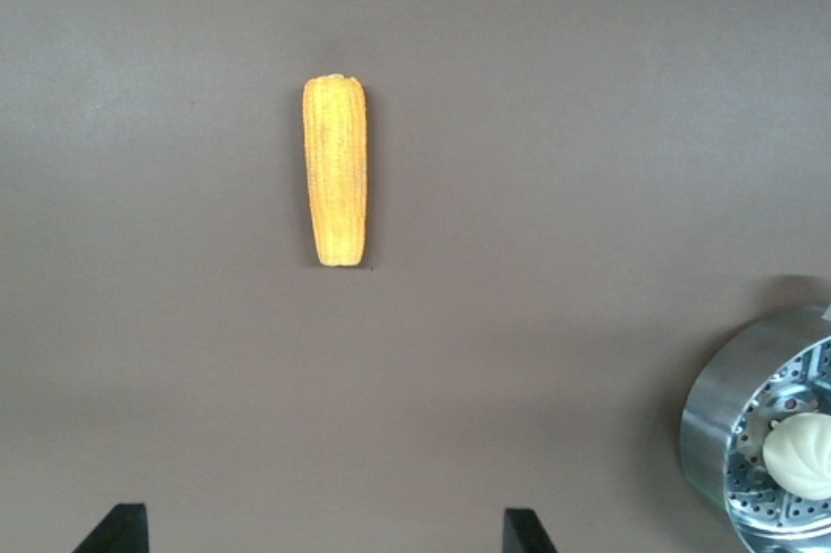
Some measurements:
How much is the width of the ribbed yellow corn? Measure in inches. 1.8 inches
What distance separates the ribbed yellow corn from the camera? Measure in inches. 18.7 inches
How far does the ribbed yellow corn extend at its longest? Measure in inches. 6.0 inches
